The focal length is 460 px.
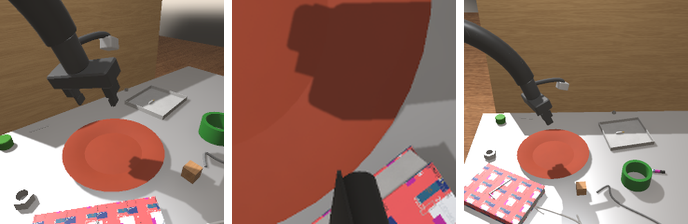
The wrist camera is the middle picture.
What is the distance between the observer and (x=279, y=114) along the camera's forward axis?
27.5 cm

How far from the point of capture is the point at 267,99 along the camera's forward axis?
0.27m

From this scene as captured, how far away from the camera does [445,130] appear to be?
336 mm

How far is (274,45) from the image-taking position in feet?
0.85
